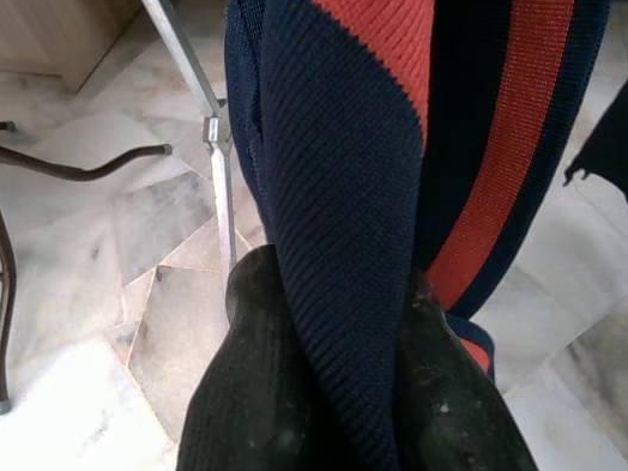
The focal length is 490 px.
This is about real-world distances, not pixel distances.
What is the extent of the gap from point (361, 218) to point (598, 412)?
83.8cm

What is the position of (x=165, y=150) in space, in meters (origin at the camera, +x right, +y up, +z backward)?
(-0.334, 0.191, -1.083)

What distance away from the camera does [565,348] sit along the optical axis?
0.79 metres

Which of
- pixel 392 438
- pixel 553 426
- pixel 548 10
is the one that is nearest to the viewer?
pixel 392 438

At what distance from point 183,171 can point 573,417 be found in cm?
86.1

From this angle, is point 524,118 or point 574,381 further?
point 574,381

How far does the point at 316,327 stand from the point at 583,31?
7.2 cm

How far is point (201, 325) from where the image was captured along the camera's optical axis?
0.86 metres

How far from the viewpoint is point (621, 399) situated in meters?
0.74

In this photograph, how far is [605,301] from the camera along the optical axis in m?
0.83

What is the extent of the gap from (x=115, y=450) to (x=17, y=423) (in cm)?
19.3

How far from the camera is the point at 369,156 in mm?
58

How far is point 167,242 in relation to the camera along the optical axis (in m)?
0.96

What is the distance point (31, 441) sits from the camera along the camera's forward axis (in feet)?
2.54

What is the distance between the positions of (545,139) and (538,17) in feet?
0.07

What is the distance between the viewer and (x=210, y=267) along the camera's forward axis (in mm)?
925

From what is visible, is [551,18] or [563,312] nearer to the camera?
[551,18]

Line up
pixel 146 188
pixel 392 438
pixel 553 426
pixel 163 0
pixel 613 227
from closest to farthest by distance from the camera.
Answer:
pixel 392 438 < pixel 163 0 < pixel 553 426 < pixel 613 227 < pixel 146 188

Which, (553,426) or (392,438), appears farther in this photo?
(553,426)

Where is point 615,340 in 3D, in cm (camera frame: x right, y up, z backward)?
(48.2, -17.0, -78.8)

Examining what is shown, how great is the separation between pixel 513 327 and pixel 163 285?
24.82 inches

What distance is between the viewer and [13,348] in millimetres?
868

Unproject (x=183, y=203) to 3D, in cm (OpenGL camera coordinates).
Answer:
(-27.7, 6.8, -101.8)
